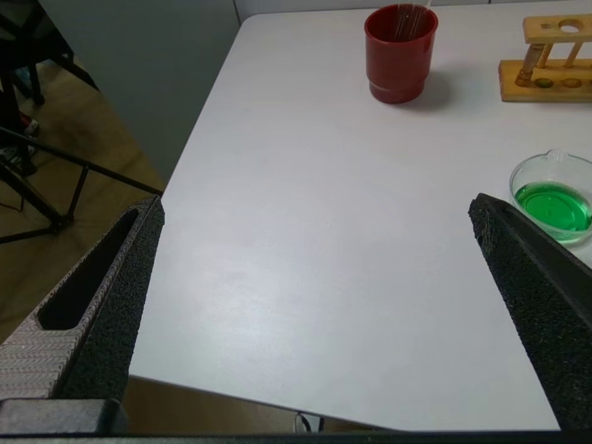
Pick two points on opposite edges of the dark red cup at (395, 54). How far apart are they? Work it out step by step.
Actual size ≈ 7.2 cm
Edge pixels: (366, 54), (431, 54)
Size in the image = 431 - 366 = 65 px
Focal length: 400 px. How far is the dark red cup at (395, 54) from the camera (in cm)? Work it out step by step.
Distance = focal length * actual size / size in the image = 400 * 7.2 / 65 = 44.3 cm
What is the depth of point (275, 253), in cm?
42.0
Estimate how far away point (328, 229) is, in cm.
42.5
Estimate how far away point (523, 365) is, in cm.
32.2
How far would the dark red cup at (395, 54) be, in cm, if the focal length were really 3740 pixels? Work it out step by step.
Distance = focal length * actual size / size in the image = 3740 * 7.2 / 65 = 414.3 cm
